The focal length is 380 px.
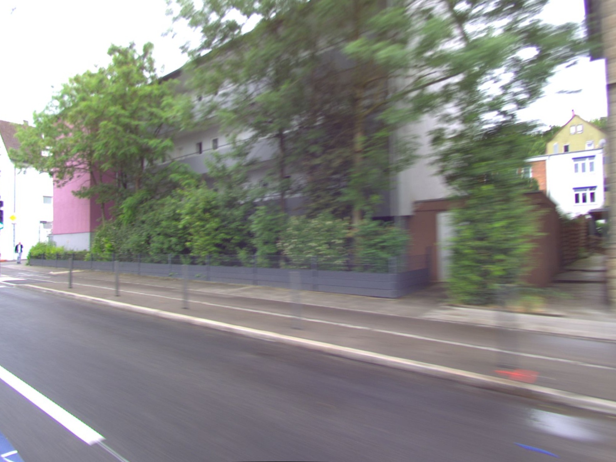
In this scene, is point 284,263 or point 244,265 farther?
point 244,265

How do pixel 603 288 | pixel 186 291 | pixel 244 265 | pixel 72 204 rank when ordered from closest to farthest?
pixel 603 288, pixel 186 291, pixel 244 265, pixel 72 204

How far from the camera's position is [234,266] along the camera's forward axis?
16078 mm

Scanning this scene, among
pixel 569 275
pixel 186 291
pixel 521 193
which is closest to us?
pixel 521 193

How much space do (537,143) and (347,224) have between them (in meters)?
4.89

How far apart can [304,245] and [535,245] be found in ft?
20.1

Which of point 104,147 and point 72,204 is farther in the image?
point 72,204

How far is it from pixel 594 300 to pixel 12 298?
1494cm

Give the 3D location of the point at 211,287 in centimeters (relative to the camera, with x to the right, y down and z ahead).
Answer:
(-334, 191, 1311)

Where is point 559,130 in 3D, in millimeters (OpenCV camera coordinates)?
(6350, -2485, 10180)

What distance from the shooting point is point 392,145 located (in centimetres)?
1310

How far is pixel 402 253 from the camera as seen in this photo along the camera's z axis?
10404 mm

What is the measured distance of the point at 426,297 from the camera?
10.2 meters

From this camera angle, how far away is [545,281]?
35.3ft

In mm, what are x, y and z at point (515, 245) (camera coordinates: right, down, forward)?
(4319, 285, 8363)

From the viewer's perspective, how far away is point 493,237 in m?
8.60

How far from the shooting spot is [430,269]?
1236cm

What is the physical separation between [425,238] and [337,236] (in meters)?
3.22

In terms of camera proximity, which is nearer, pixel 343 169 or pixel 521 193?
pixel 521 193

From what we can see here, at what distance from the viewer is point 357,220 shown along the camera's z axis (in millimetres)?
10127

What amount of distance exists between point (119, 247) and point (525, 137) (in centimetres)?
1795

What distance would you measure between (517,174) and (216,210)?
999 cm

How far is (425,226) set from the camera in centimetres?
1262
